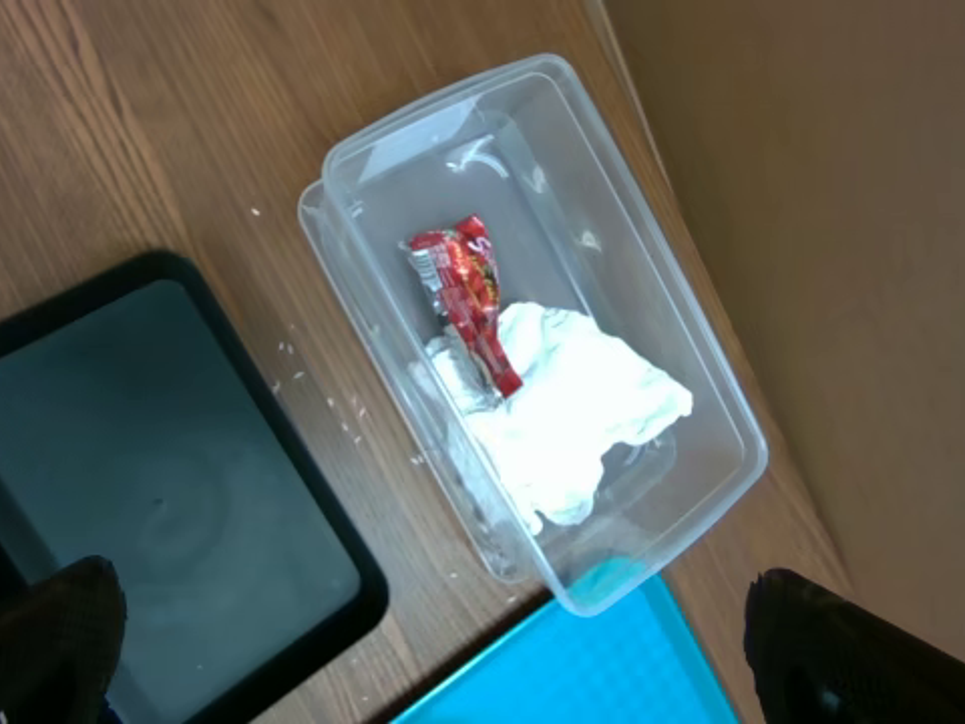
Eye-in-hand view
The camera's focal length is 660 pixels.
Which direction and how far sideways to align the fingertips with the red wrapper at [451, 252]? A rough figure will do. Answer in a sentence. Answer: Lining my fingers up with the red wrapper takes a sideways move of 8 mm right.
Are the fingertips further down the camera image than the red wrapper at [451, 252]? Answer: Yes.
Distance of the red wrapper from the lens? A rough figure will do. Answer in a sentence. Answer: Looking through the camera, the red wrapper is about 465 mm away.
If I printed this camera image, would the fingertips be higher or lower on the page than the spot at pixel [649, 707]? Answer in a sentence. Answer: The fingertips are higher in the camera image.
